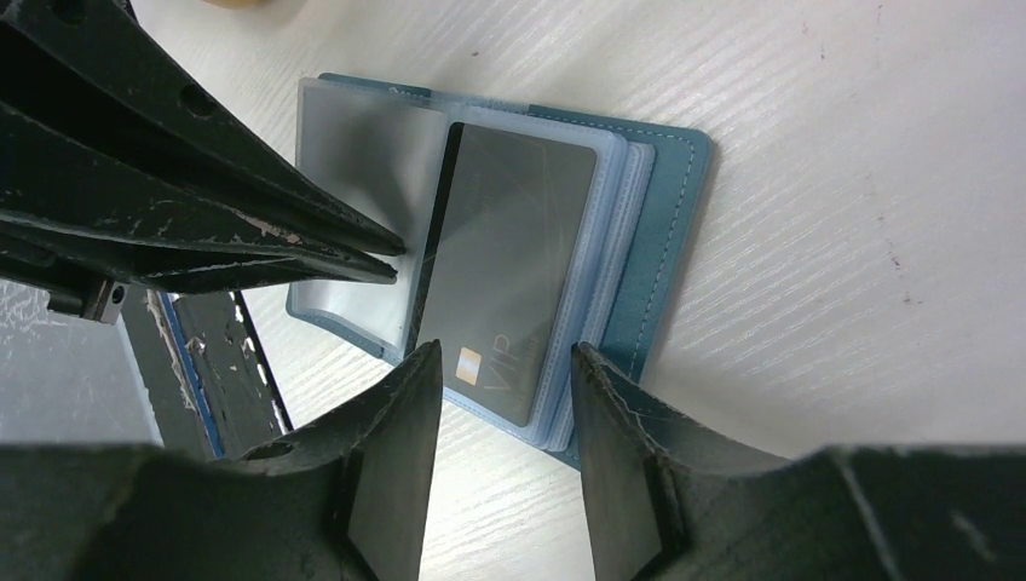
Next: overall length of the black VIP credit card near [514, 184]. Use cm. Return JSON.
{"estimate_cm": 8}
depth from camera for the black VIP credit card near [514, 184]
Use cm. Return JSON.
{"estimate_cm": 16}
